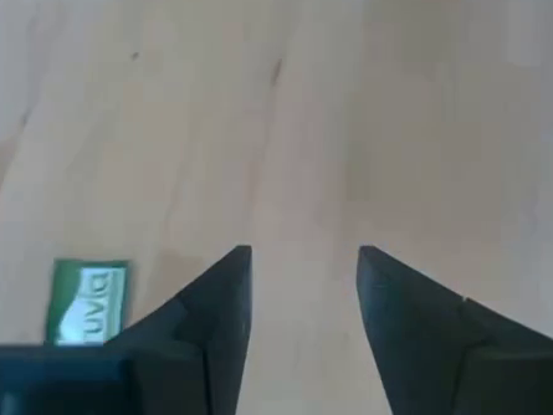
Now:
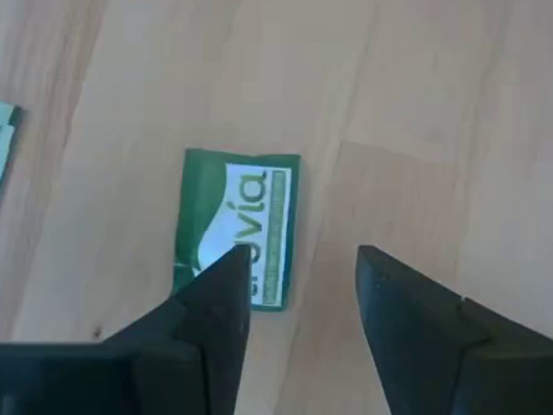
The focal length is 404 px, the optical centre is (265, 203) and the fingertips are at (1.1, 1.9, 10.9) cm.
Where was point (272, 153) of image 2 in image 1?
[114, 258]
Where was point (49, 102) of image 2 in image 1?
out of view
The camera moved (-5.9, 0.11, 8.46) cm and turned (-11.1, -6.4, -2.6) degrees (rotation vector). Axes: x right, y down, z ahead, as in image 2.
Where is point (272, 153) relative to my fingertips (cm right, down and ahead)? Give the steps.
Match in image 1: (114, 258)
Lens distortion: small
Without the rotation = (114, 258) rotated by (11.1, 6.4, 2.6) degrees = (164, 173)
Disparity in x = 164 - 272 = -108 px
Pixels from centre = 164 - 265 = -101 px
Depth = (focal length * move right - pixels from centre * move ahead) / disparity = (404 * (-5.9) - (-101) * 8.46) / (-108) = (-2383.6 - (-854.46)) / (-108) = -1529.14 / (-108) = 14.2 cm
Right of the camera = (x - centre x) * depth / focal length = (272 - 265) * 14.2 / 404 = 0.2 cm
Down from the camera = (y - centre y) * depth / focal length = (153 - 203) * 14.2 / 404 = -1.8 cm
Offset = (right, down, depth) - fingertips = (0.2, -1.8, 14.2) - (1.1, 1.9, 10.9) = (-0.9, -3.7, 3.3) cm
If I closed now, would that point be between the fingertips? no
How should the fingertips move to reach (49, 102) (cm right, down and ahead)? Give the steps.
Match in image 1: out of view, so can't triangulate
Estimated depth: about 14.4 cm
Right of the camera = (x - centre x) * depth / focal length = (49 - 265) * 14.4 / 404 = -7.7 cm
Down from the camera = (y - centre y) * depth / focal length = (102 - 203) * 14.4 / 404 = -3.6 cm
Offset = (right, down, depth) - fingertips = (-7.7, -3.6, 14.4) - (1.1, 1.9, 10.9) = (-8.8, -5.5, 3.5) cm
If I closed now, would that point be between the fingertips? no
